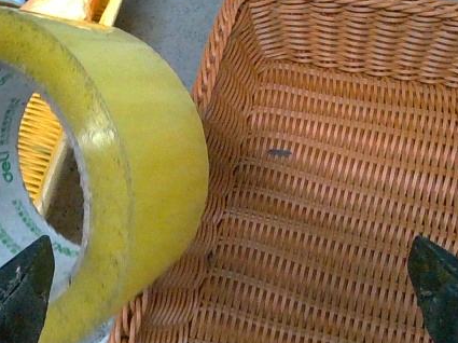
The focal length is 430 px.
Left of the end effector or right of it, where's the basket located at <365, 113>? right
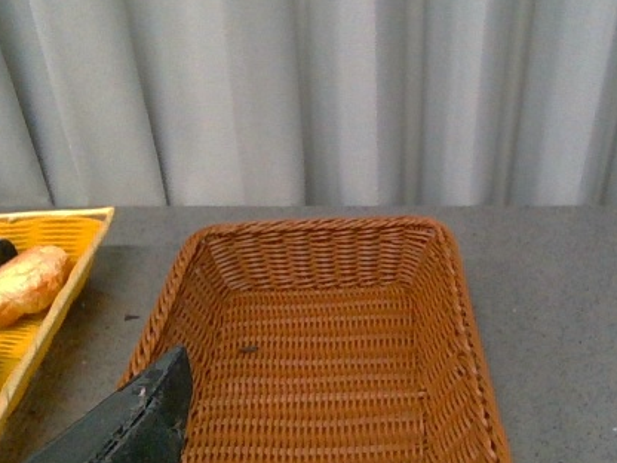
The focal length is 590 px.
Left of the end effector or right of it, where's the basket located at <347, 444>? left
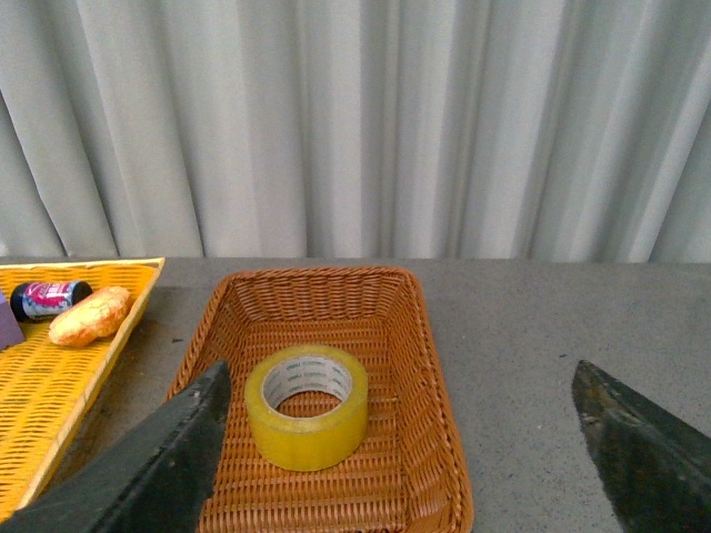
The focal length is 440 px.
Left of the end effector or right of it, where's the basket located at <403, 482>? right
